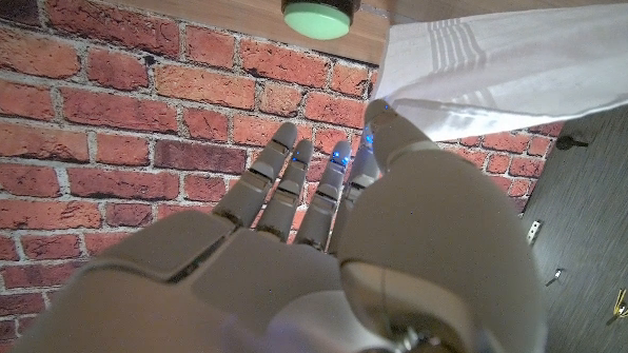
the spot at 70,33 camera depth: 434 millimetres.
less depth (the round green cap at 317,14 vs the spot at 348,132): The round green cap at 317,14.
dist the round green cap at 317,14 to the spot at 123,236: 592 millimetres.
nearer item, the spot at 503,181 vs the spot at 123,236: The spot at 123,236.
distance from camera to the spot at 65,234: 515 millimetres.
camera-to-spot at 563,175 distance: 1432 millimetres.
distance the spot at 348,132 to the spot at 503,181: 599 millimetres.
